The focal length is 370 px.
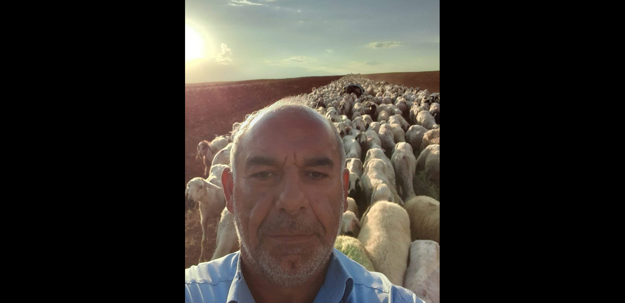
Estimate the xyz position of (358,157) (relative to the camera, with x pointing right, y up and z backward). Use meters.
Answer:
(0.89, -0.11, -7.13)

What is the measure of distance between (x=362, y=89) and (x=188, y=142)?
1953 mm

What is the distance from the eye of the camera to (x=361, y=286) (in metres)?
2.09

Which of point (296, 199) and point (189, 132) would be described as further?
point (189, 132)

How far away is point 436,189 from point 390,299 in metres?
4.57

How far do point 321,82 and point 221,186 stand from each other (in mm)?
3190

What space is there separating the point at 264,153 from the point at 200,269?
2.77 feet

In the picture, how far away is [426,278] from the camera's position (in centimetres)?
351

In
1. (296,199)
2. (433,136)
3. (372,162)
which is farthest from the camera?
(433,136)

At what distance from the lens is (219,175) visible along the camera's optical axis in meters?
5.85

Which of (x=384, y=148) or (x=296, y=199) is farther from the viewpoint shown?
(x=384, y=148)

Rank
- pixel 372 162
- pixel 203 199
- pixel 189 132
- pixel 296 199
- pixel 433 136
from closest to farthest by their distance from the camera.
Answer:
pixel 296 199 < pixel 189 132 < pixel 203 199 < pixel 372 162 < pixel 433 136

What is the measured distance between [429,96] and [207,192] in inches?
266

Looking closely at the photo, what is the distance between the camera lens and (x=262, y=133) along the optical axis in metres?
1.92

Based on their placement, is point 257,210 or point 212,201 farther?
point 212,201

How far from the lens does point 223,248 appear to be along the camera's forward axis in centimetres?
426

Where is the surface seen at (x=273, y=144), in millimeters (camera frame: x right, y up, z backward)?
(-199, 36, -1883)

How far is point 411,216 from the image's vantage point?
5074 mm

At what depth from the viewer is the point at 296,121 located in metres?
1.95

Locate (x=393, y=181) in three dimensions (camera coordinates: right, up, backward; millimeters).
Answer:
(1454, -527, -6535)

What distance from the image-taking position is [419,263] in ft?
12.2

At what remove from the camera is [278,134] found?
1906mm

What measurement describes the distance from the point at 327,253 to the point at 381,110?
8268 mm
